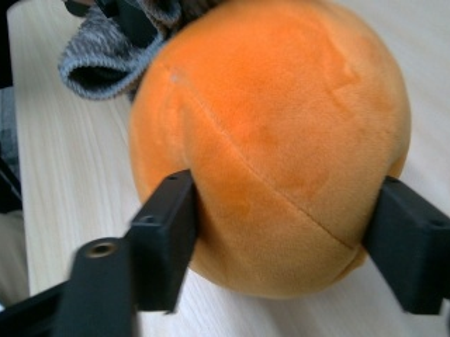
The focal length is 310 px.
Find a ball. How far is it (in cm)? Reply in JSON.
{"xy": [267, 141], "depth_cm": 7.8}
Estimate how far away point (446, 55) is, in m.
0.236
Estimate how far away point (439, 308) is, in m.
0.070
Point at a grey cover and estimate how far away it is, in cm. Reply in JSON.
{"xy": [101, 54], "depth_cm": 12.2}
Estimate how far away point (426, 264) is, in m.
0.066
